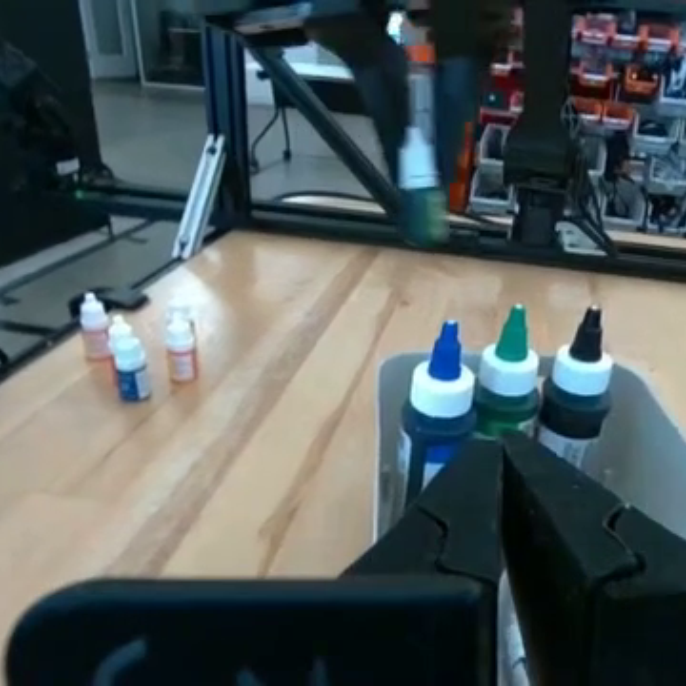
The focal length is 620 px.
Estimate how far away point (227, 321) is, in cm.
52.5
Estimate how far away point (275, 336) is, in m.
0.507
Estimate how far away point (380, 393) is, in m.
0.308
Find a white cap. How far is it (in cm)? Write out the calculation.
Location: (580, 378)
Edges: (552, 366), (608, 377)
Span in pixels = √((608 − 552)² + (377 − 366)²) = 57 px
Real span ≈ 2.7 cm
Distance = focal length × real span / span in pixels = 620 × 2.7 / 57 = 29.4 cm
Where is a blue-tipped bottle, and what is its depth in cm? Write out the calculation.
Location: (437, 416)
Edges: (405, 409), (475, 417)
Span in pixels = √((475 − 405)² + (417 − 409)²) = 70 px
Real span ≈ 3.1 cm
Distance = focal length × real span / span in pixels = 620 × 3.1 / 70 = 27.5 cm
